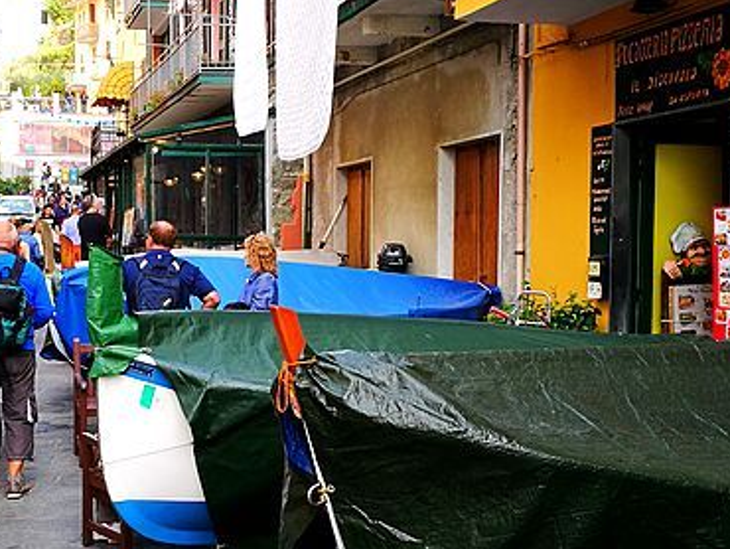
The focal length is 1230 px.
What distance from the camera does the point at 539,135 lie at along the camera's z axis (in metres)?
12.2

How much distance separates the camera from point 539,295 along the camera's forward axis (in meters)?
11.8

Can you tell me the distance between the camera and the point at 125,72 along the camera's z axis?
42.7 meters

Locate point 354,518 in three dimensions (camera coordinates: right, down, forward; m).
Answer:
(-0.03, 0.73, 3.66)

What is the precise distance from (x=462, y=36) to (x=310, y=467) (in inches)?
420

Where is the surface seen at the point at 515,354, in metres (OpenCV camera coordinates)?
(0.52, 0.28, 4.39)

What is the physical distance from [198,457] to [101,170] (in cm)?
3785

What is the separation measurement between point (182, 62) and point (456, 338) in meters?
18.2

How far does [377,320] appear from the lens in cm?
691

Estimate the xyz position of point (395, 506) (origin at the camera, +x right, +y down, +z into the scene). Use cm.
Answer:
(9, 69, 365)

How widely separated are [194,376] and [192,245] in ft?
64.0

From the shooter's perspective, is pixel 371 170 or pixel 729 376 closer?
pixel 729 376

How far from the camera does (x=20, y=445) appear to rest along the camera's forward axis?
26.4 feet

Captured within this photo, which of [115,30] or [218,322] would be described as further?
[115,30]

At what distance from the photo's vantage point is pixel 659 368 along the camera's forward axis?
4452 millimetres

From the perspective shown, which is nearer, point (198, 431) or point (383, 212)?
point (198, 431)

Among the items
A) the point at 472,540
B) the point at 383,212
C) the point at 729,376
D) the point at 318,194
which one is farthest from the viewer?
the point at 318,194

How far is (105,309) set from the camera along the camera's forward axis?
659 centimetres

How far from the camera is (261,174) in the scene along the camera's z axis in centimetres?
2396

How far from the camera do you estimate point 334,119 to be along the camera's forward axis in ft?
62.6

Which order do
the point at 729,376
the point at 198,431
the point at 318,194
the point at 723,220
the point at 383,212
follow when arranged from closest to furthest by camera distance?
the point at 729,376 → the point at 198,431 → the point at 723,220 → the point at 383,212 → the point at 318,194

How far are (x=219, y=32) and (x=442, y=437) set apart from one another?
746 inches

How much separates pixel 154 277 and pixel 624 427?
5398 millimetres
